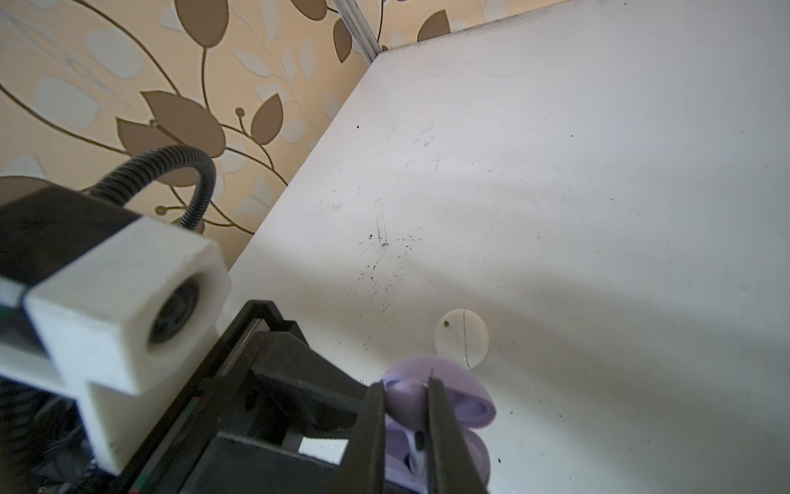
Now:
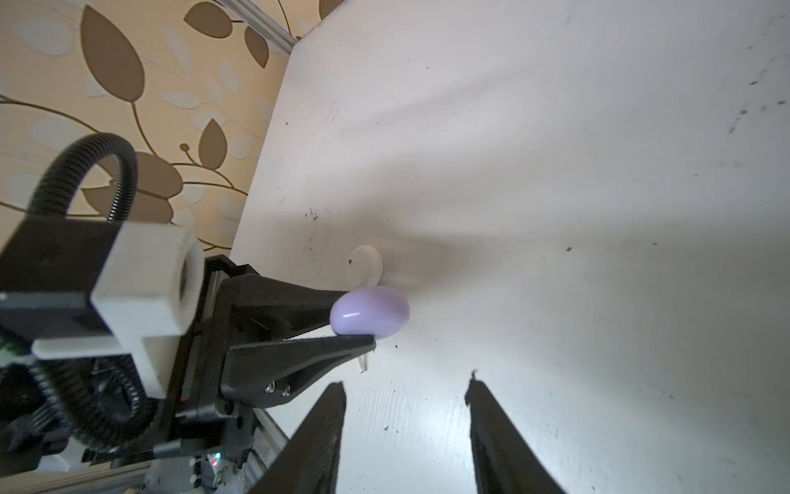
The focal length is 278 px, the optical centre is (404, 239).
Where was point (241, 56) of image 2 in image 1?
[324, 44]
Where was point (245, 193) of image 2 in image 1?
[284, 180]
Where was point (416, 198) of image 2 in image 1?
[545, 277]
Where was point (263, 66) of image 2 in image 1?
[341, 61]
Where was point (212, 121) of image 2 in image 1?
[276, 96]
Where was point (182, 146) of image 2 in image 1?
[237, 110]
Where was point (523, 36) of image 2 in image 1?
[719, 149]
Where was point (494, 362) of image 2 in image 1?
out of view
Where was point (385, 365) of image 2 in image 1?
hidden
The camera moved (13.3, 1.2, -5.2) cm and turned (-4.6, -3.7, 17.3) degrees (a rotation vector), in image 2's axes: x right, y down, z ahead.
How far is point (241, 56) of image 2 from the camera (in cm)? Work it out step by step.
Match in image 1: (324, 44)
Lens distortion: small, but non-square pixels can throw off triangulation
Depth ≈ 70.0 cm
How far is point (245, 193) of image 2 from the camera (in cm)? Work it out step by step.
Match in image 1: (284, 180)
Lens distortion: small
With the camera's turn undone = (284, 180) rotated by (4.6, 3.7, -17.3) degrees = (288, 194)
Disparity in x = 288 − 245 = 43 px
Pixels from centre = 288 − 404 = -116 px
Depth = (focal length × move right − pixels from centre × move ahead) / disparity = (278 × 13.3 − (-116) × (-5.2)) / 43 = (3697.4 − 603.2) / 43 = 3094.2 / 43 = 72.0 cm
